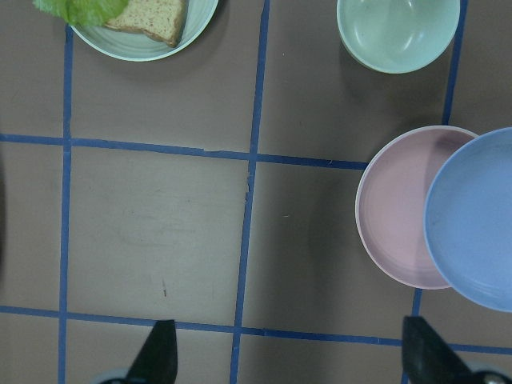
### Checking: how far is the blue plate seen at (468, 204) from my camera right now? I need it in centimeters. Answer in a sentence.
The blue plate seen at (468, 204) lies at roughly 44.5 cm from the camera.

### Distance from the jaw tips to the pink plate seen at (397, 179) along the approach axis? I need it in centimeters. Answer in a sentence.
Along where the gripper points, the separation between its tips and the pink plate seen at (397, 179) is 33.0 cm.

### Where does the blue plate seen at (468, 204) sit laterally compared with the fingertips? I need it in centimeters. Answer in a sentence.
The TCP must translate sideways to align with the blue plate seen at (468, 204), by 23.7 cm right.

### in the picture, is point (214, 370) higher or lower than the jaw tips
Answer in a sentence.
In the picture, point (214, 370) appears lower than the jaw tips.

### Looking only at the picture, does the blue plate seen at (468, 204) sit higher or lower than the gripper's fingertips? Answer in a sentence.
In the picture, the blue plate seen at (468, 204) appears higher than the gripper's fingertips.

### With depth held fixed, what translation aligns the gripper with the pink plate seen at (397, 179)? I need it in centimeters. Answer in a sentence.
The horizontal and vertical correction to target the pink plate seen at (397, 179) is 16.6 cm right and 3.9 cm up.

